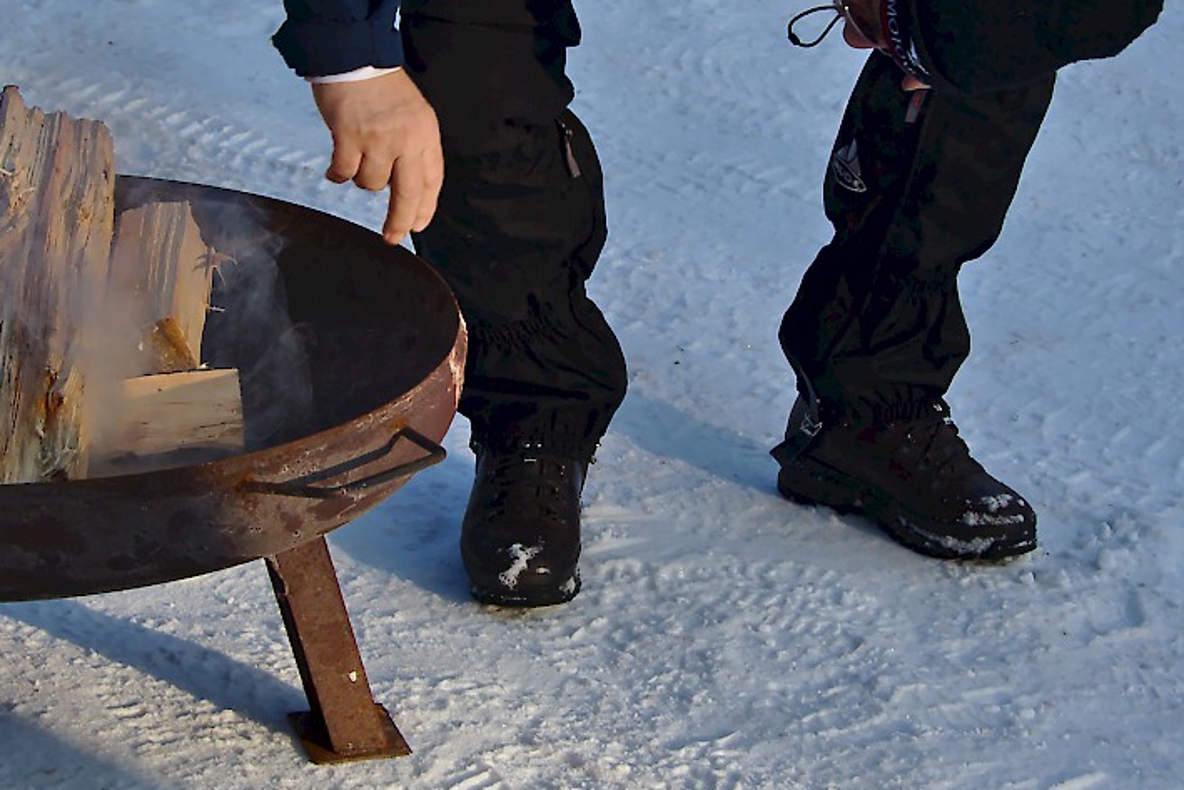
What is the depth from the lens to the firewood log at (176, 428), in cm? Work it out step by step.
Edge pixels: (93, 440), (243, 422)
Actual span across the view ≈ 13.7 cm
Apparent span = √((243 - 93)² + (440 - 422)²) = 151 px
Focal length ≈ 2620 px
Distance from the camera = focal length · actual span / apparent span = 2620 · 13.7 / 151 = 237.7 cm
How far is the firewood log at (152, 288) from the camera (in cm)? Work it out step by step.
Edge pixels: (159, 200), (159, 374)
Actual span across the view ≈ 16.6 cm
Apparent span = 374 - 200 = 174 px
Distance from the camera = focal length · actual span / apparent span = 2620 · 16.6 / 174 = 250.0 cm
